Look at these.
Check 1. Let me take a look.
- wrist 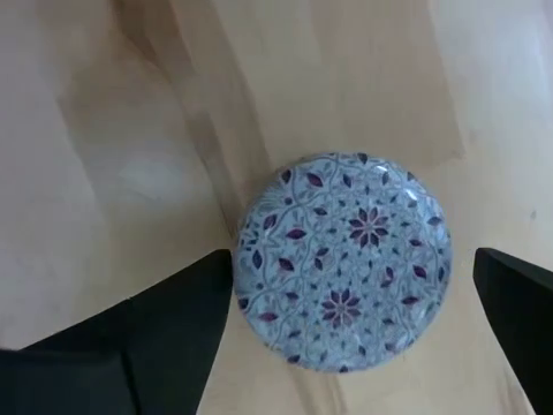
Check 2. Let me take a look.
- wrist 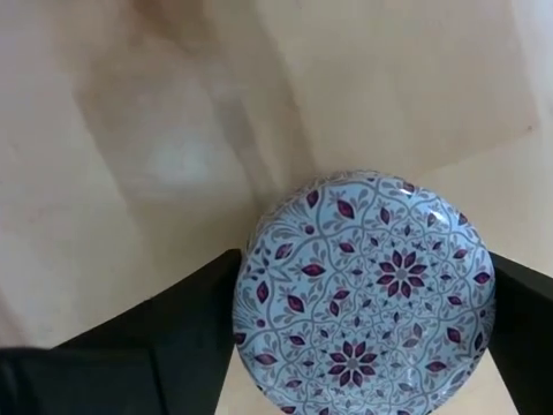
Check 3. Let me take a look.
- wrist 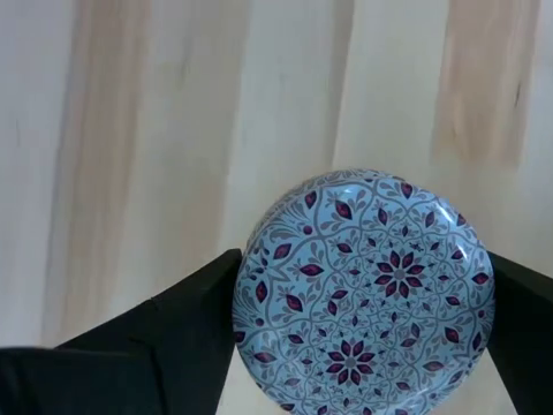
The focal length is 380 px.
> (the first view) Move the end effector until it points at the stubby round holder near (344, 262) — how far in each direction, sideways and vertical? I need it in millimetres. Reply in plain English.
I'd say 6 mm left and 6 mm up.
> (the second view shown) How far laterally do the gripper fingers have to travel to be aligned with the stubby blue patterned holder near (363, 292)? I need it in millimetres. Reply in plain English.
For the stubby blue patterned holder near (363, 292): 3 mm left.
